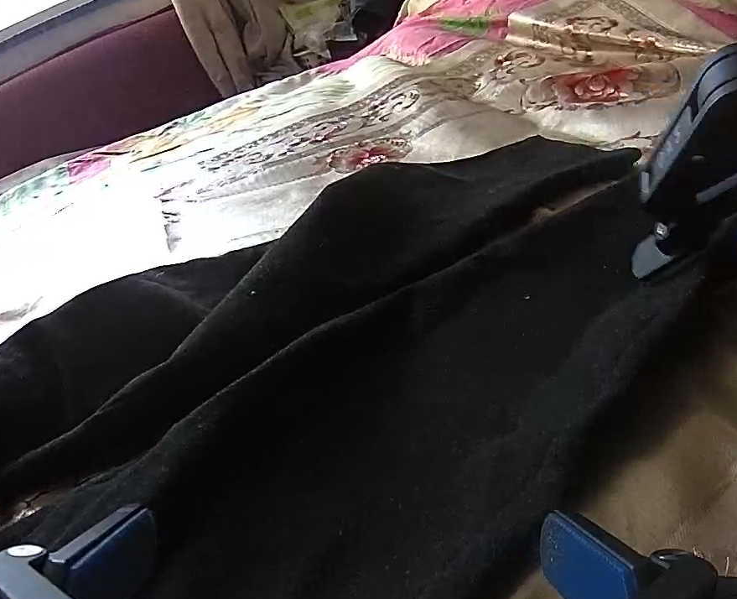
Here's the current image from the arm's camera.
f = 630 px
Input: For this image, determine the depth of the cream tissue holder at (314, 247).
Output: This image doesn't seem to have a cream tissue holder in it.
Input: The surface at (19, 222) or the surface at (685, 581), which one's closer?
Output: The surface at (685, 581).
Input: Say which is more distant from the camera: the surface at (568, 556) or the floral bedspread at (721, 457).
Output: The floral bedspread at (721, 457).
